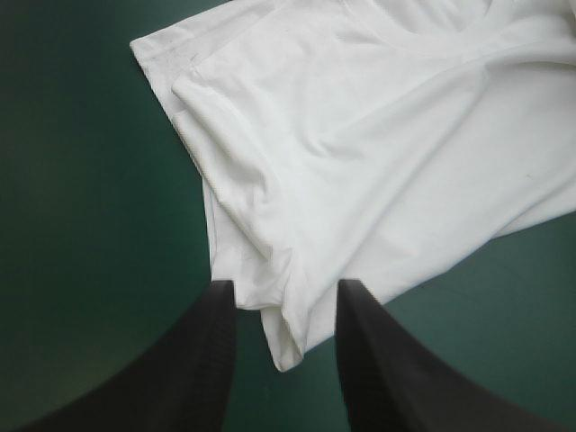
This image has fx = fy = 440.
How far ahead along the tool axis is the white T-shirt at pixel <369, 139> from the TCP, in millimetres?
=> Something like 283 millimetres.
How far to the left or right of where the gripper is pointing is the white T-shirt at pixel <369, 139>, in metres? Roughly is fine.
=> It comes to 0.08 metres right.
